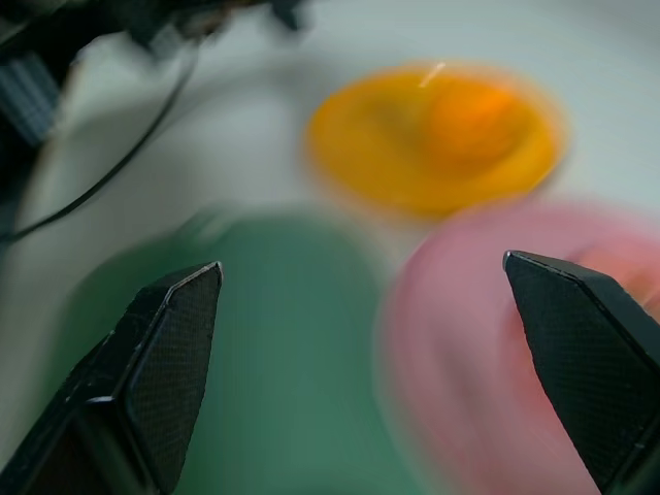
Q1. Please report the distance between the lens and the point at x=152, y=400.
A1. 6.2 cm

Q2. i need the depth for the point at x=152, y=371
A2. 6.2 cm

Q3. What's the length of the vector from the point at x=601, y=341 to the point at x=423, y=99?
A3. 34.6 cm

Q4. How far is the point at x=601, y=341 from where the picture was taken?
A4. 6.6 cm

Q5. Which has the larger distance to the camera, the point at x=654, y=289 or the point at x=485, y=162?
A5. the point at x=485, y=162

